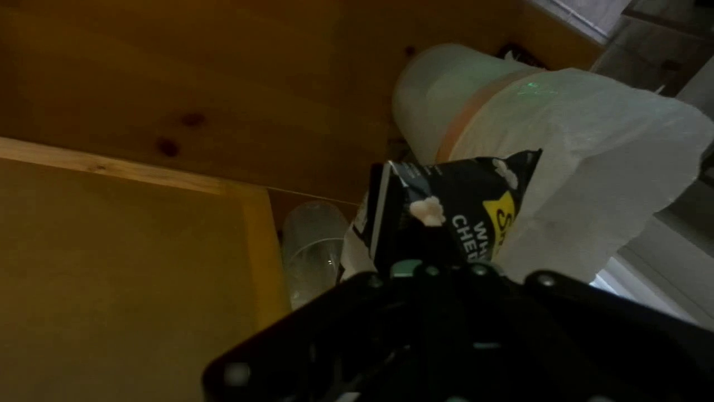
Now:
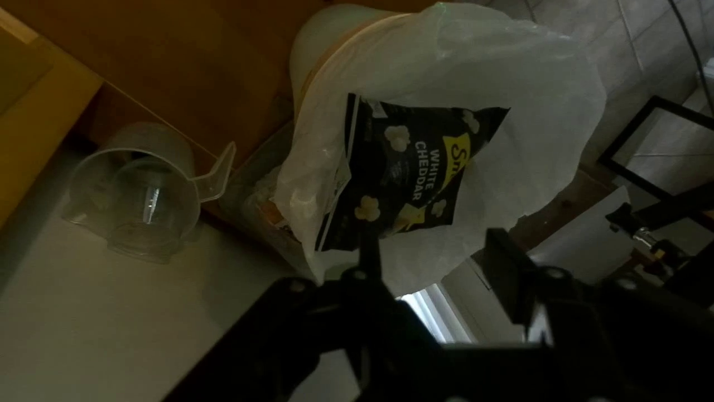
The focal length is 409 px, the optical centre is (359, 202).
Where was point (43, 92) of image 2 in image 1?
[251, 228]
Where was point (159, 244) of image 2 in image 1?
hidden
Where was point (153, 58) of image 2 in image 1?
[294, 158]
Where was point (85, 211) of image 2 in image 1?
[296, 288]
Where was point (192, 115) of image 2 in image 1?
[332, 183]
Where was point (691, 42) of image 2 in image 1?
out of view
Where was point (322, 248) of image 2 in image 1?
hidden
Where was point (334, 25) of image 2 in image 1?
[437, 92]
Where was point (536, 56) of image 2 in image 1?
[652, 128]
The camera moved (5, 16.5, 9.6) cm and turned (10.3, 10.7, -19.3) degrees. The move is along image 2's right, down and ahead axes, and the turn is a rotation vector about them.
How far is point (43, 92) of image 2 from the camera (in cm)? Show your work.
In image 1: (251, 228)
Lens distortion: small
Without the rotation = (251, 228) rotated by (-10.3, -10.7, 19.3) degrees = (146, 252)
Parallax in y = 252 − 92 = 160 px
Pixels from centre = 252 − 202 = 50 px
Depth = (focal length × move down − pixels from centre × move ahead) ÷ parallax = (409 × 16.5 − 50 × 9.6) ÷ 160 = (6748.5 − 480) ÷ 160 = 6268.5 ÷ 160 = 39.2 cm
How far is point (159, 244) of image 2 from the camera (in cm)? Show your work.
In image 1: hidden, so can't triangulate
Depth ≈ 48.1 cm
